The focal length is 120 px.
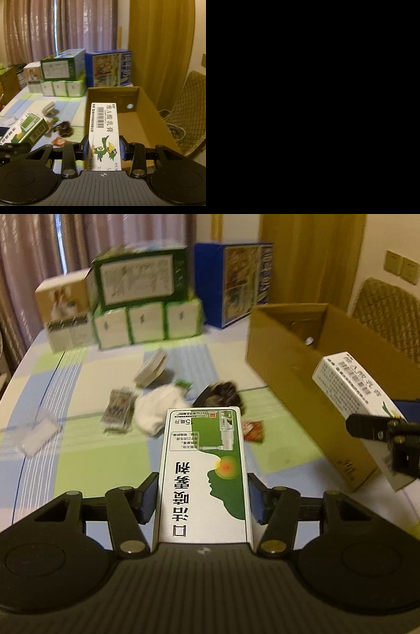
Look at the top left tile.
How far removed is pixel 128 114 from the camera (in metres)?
0.522

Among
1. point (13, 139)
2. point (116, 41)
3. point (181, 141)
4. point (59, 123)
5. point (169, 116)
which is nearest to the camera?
point (13, 139)

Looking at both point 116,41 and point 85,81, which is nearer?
point 85,81

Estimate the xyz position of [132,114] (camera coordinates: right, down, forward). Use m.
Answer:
(0.134, 0.052, 0.522)

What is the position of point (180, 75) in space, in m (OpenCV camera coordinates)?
(0.610, -0.225, 0.774)

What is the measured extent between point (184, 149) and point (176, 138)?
0.128 metres

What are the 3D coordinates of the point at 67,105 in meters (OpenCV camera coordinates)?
(-0.181, 0.011, 0.588)

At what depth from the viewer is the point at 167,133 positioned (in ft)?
0.881

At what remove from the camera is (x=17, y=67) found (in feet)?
4.365

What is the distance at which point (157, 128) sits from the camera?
0.325 m

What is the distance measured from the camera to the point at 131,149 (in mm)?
95

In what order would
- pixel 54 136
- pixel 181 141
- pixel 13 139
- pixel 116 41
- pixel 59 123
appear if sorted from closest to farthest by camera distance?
pixel 13 139
pixel 54 136
pixel 59 123
pixel 181 141
pixel 116 41

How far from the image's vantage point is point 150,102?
0.373 meters

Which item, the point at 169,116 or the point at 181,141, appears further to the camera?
the point at 169,116

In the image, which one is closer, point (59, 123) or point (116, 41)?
point (59, 123)

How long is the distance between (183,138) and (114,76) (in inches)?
24.35

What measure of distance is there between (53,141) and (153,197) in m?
0.420

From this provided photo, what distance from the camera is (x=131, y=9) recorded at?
55.1 centimetres

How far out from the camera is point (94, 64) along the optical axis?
0.569 metres

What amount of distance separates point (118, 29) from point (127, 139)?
1.001m

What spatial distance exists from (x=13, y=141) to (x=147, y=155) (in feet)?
0.641

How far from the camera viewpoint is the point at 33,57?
1.468m

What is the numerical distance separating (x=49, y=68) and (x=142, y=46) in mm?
581
